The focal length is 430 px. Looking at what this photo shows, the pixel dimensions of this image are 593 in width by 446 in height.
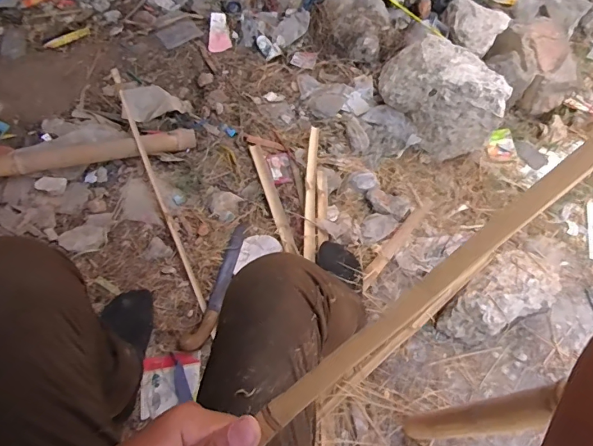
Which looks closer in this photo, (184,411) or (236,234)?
(184,411)

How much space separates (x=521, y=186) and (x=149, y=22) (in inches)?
47.01

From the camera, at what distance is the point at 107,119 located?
109.5 centimetres

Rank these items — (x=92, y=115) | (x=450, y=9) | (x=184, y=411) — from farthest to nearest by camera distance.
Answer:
1. (x=450, y=9)
2. (x=92, y=115)
3. (x=184, y=411)

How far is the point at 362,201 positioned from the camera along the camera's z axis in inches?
43.61

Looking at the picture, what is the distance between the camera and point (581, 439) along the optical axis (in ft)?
0.872

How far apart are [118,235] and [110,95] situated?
432 mm

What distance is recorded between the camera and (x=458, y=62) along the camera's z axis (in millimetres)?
1116

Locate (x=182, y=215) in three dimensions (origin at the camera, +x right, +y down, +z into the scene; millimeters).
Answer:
(-270, -18, 994)

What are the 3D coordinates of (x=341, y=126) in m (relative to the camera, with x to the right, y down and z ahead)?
(0.128, -0.278, 1.219)

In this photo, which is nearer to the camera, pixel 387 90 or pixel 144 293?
pixel 144 293

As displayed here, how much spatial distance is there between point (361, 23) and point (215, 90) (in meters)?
0.474

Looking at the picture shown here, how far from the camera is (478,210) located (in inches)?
45.99

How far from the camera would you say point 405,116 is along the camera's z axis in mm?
1201

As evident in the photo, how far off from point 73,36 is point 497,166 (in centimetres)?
128.7

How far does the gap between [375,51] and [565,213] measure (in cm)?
70.0

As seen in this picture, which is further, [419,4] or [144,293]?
[419,4]

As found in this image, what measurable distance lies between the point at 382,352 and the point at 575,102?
0.999 meters

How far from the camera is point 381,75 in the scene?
127.0cm

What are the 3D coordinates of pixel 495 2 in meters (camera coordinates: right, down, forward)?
(0.687, -0.762, 1.470)

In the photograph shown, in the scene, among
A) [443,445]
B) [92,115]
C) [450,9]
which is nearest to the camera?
[443,445]

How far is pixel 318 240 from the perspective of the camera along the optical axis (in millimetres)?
1011

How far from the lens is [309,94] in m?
1.242
